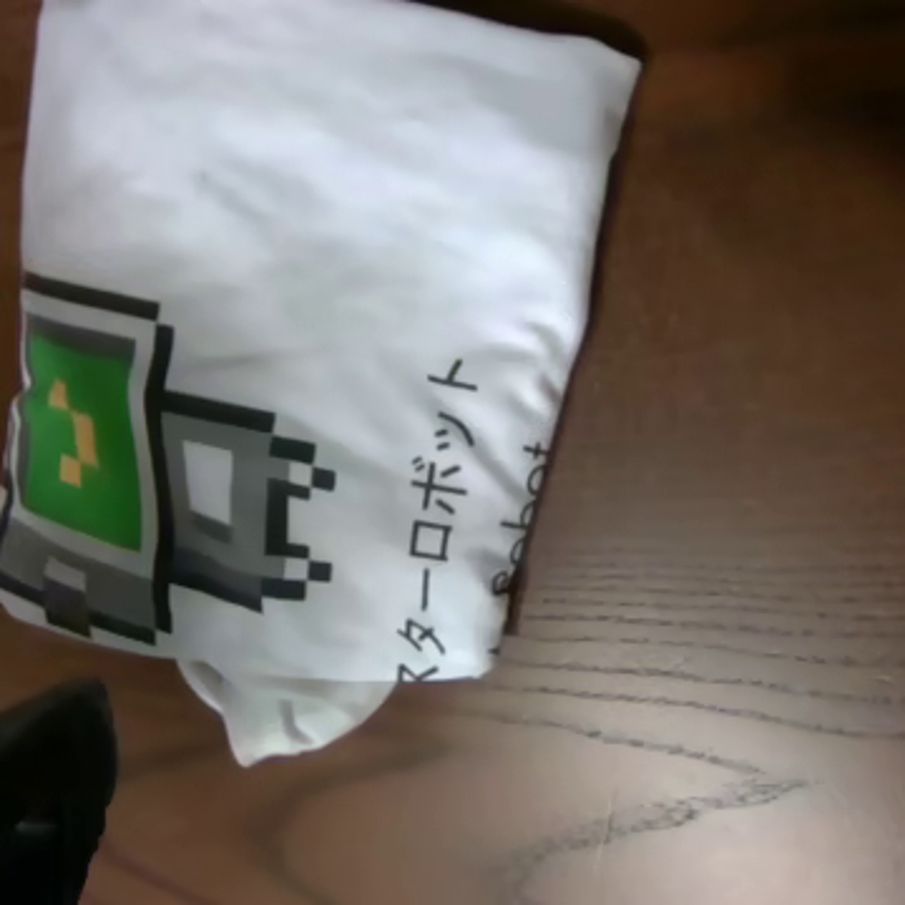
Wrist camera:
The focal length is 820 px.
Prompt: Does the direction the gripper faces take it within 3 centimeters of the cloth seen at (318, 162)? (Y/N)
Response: N

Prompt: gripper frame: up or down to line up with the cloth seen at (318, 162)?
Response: up

